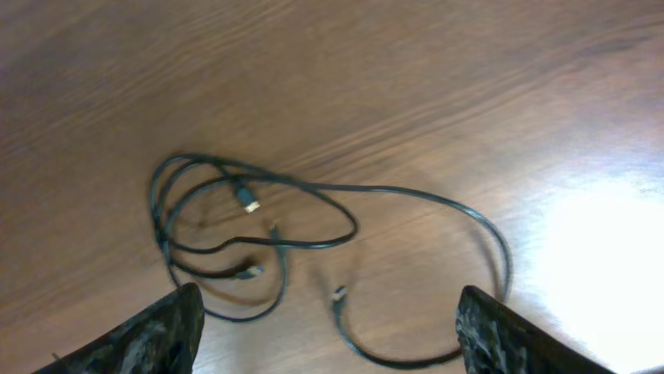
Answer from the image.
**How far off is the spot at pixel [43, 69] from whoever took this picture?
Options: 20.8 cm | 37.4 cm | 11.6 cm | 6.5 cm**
37.4 cm

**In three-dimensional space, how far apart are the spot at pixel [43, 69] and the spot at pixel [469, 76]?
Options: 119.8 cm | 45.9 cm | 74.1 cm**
45.9 cm

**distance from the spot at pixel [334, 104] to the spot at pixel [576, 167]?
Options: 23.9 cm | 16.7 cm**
23.9 cm

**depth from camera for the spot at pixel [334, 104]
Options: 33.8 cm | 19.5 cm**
33.8 cm

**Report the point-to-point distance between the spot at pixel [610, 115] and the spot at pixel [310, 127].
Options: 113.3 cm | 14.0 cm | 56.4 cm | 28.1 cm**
28.1 cm

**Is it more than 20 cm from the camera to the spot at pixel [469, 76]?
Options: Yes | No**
Yes

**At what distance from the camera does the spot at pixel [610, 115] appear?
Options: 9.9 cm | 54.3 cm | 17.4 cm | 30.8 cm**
30.8 cm

